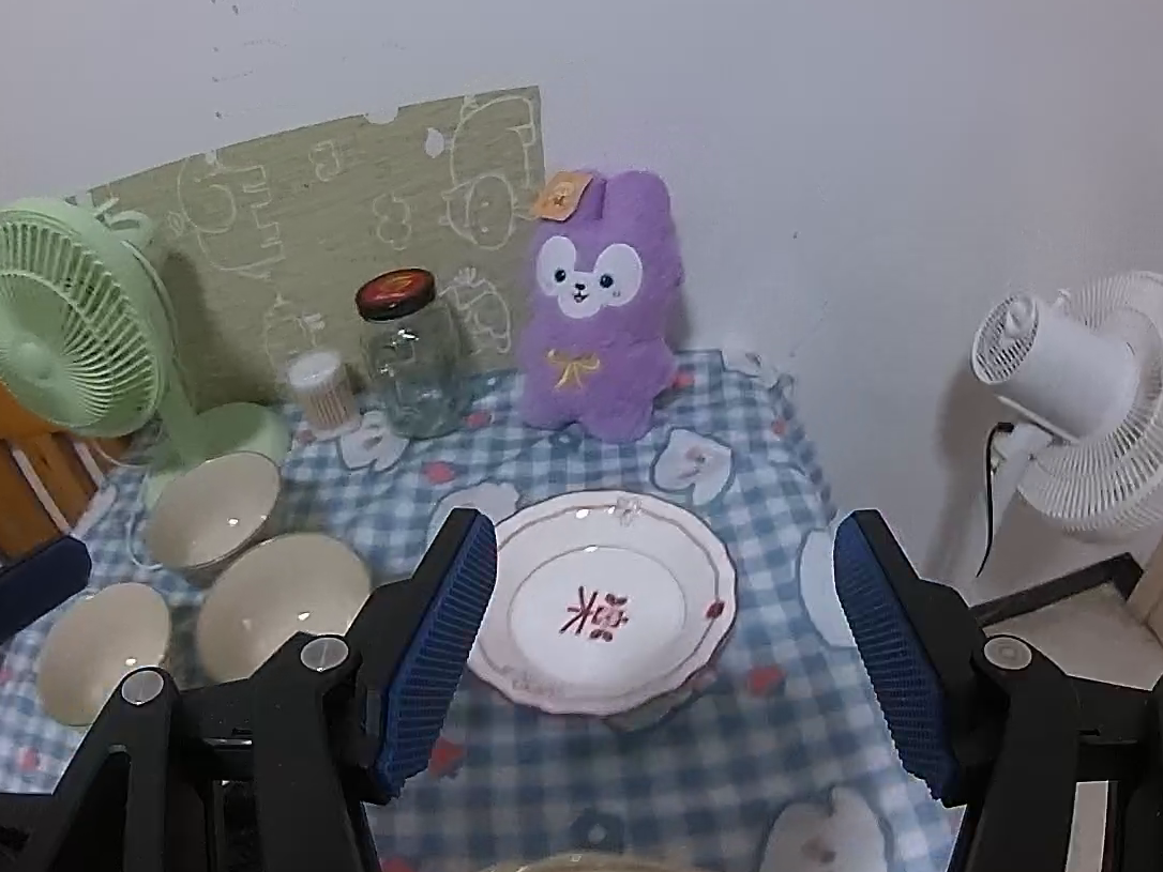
If you traced a finger across the picture starting from its left side, would it hit the purple plush toy after the white fan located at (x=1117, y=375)? Answer: no
If the picture were reflected across its vertical centre line, is the white fan then to the right or left of the purple plush toy? Answer: left
